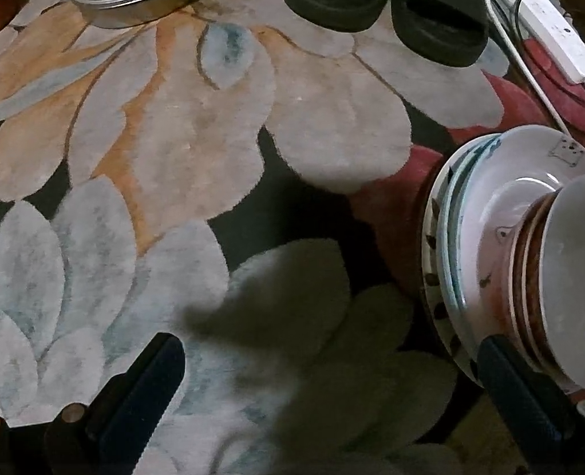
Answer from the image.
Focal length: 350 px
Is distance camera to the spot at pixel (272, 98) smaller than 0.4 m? Yes
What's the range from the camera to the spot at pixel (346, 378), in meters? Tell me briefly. About 0.203 m.
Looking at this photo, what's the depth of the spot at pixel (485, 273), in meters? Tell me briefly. Maybe 0.197 m.
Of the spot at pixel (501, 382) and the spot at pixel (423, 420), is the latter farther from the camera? Yes
